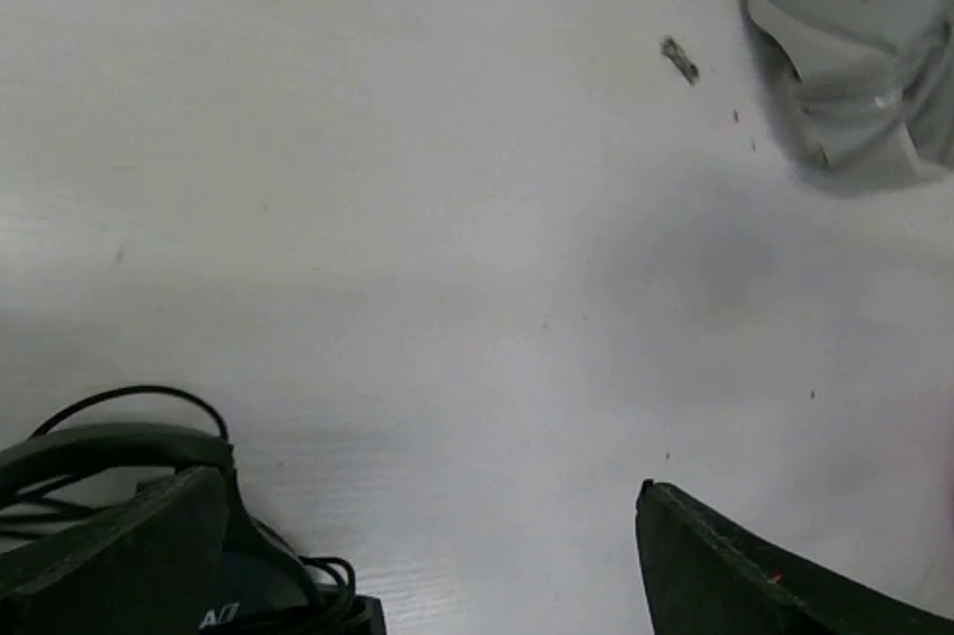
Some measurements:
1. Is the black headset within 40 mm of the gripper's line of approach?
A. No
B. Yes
A.
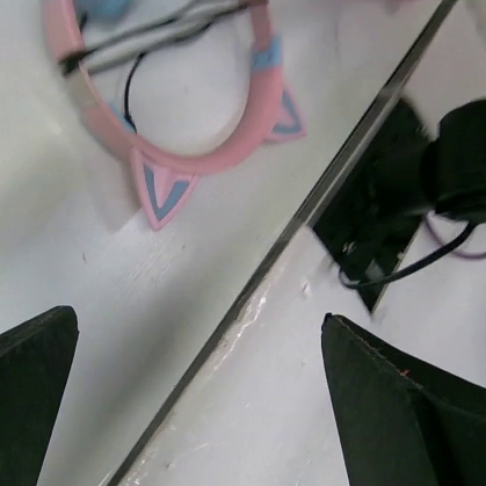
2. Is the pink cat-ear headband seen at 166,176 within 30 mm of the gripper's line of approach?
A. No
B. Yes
A.
